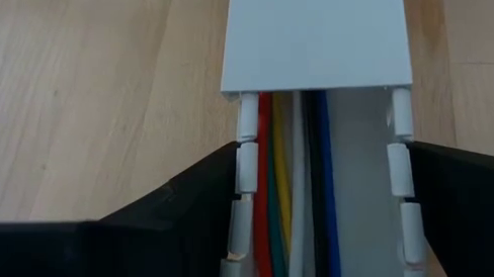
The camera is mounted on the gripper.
The approach-axis offset between the TCP and the flat white lid seen at (x=315, y=4) is 5 millimetres.
The vertical component of the flat white lid seen at (x=315, y=4)'s offset from the gripper axis, in the wrist image, is 48 millimetres up.
The lateral move that lines the hand up with the flat white lid seen at (x=315, y=4) is 3 millimetres left.
